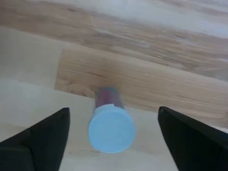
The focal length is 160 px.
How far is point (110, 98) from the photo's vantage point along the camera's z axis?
0.10 m

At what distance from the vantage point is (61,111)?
9.6cm

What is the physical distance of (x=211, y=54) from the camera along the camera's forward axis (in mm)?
145

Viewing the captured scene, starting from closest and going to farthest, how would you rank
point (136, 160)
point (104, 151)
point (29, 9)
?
point (104, 151)
point (29, 9)
point (136, 160)

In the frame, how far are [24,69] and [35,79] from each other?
0.042 feet

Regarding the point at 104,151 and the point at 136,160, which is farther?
the point at 136,160

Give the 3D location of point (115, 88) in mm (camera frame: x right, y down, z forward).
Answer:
(1, 3, 146)

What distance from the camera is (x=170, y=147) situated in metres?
0.10

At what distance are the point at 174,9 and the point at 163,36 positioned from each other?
2.2 centimetres

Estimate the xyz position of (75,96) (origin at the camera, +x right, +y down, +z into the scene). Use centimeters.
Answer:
(-3.5, 1.0, 14.6)

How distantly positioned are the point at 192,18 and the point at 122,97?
0.285ft

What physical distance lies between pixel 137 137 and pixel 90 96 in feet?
0.20

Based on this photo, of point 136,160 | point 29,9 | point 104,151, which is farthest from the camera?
point 136,160

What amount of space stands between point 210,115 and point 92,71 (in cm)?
11.7

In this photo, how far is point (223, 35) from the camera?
0.14m

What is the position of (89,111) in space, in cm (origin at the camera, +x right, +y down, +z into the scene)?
(-2.3, 2.5, 15.0)

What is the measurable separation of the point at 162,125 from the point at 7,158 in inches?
3.39

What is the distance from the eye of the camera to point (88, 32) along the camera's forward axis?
0.13m

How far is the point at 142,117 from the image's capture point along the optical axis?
6.04 inches

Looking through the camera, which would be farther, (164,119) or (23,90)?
(23,90)

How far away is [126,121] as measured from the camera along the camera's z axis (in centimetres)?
8.7

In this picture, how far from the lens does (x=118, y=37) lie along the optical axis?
0.448 feet

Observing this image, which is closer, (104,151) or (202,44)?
(104,151)
